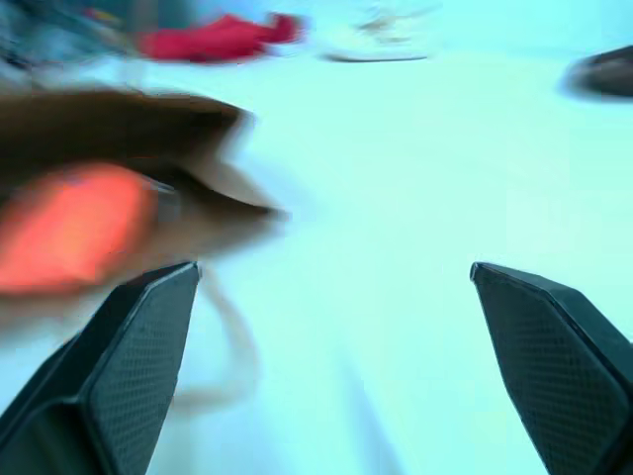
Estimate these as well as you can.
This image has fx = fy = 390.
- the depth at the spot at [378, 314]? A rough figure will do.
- 19 centimeters
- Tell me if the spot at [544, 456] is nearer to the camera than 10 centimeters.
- Yes
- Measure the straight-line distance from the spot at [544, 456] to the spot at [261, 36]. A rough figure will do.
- 89 centimeters
